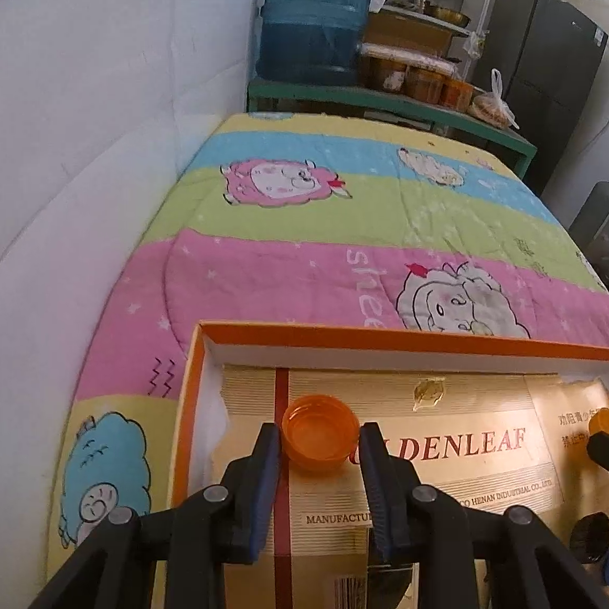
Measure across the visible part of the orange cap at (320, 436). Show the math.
Real size ~ 3.1 cm
Endpoints: (320, 395), (320, 471)
Apparent size = 471 - 395 = 76 px
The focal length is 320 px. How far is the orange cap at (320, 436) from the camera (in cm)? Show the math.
Depth = focal length * real size / apparent size = 320 * 3.1 / 76 = 13.1 cm
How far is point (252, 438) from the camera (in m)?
0.135
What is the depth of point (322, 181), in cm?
28.0
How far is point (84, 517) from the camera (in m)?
0.100
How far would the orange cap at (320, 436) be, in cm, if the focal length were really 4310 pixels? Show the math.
Depth = focal length * real size / apparent size = 4310 * 3.1 / 76 = 175.8 cm
